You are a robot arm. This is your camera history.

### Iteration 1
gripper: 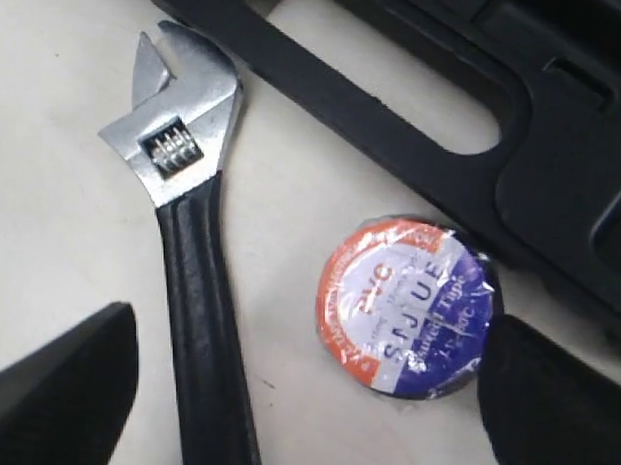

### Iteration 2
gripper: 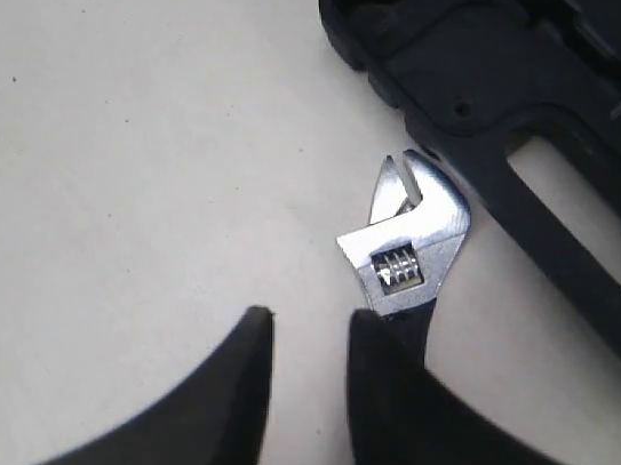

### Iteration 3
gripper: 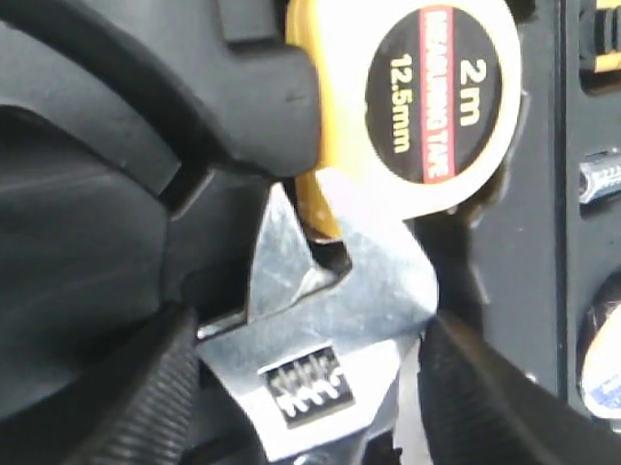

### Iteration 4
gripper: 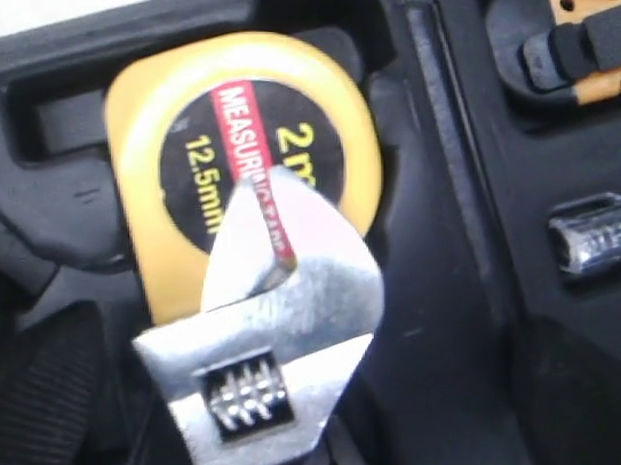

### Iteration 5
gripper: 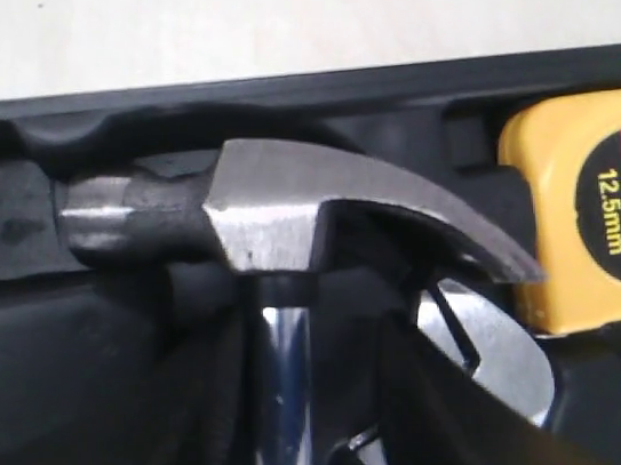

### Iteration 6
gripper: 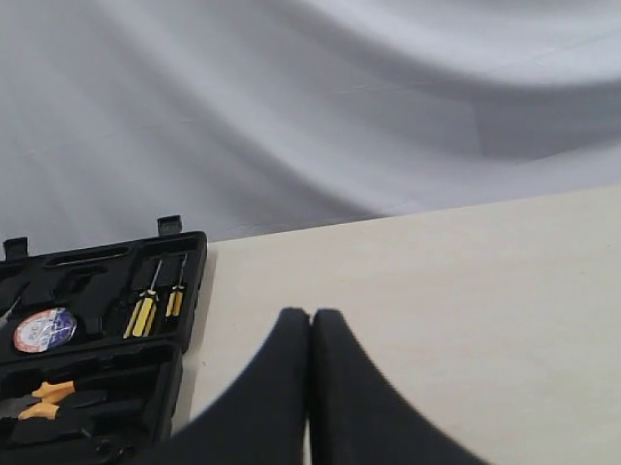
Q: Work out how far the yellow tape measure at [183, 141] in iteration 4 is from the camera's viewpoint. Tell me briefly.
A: Maybe 127 mm.
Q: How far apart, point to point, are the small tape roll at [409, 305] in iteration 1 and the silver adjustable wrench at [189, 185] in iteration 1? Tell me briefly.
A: Straight line: 79 mm.
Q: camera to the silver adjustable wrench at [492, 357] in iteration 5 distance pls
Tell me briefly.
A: Estimated at 140 mm.
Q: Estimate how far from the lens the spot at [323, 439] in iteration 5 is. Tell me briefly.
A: About 136 mm.
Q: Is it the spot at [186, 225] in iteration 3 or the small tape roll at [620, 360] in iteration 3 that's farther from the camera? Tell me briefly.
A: My answer is the small tape roll at [620, 360] in iteration 3.
